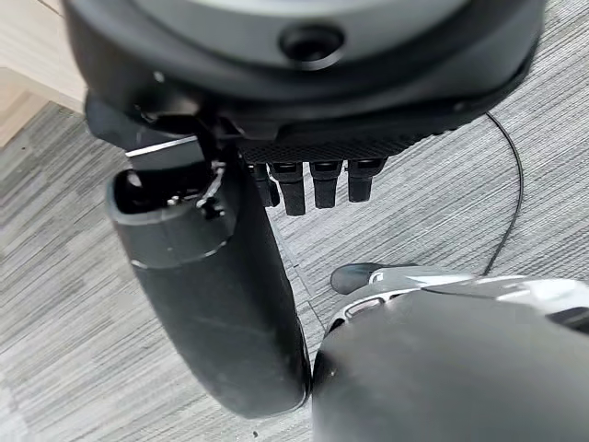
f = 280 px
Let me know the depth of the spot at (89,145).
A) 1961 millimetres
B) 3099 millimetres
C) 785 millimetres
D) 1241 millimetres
C)
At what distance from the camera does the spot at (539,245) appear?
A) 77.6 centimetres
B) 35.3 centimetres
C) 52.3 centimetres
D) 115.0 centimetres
C)
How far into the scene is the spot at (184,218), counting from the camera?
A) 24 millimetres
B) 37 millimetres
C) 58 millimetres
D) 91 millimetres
C)
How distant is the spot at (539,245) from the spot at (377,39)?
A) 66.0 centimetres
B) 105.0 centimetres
A)
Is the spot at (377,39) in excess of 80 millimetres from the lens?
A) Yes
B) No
B)
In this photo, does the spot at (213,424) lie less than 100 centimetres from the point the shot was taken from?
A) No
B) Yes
B)
